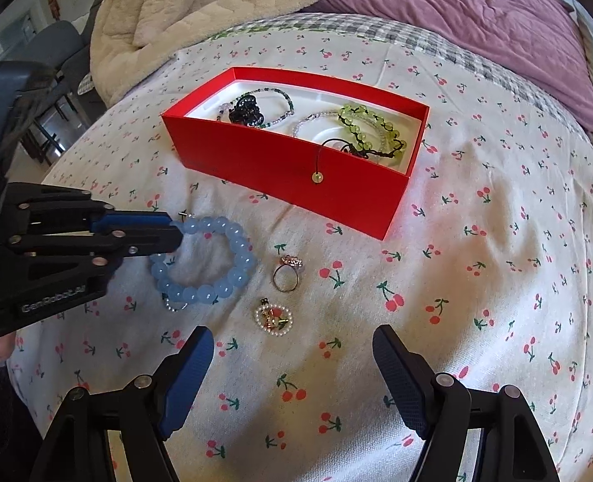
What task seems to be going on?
Jewelry seems to be getting sorted into or out of a box with grippers.

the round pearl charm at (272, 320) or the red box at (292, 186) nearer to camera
The round pearl charm is closer to the camera.

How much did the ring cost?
The photo can't show what the ring cost.

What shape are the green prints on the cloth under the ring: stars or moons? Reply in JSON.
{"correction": "The prints are neither stars nor moons; they are cherries, red with green leaves."}

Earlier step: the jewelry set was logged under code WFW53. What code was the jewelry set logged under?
WFW53

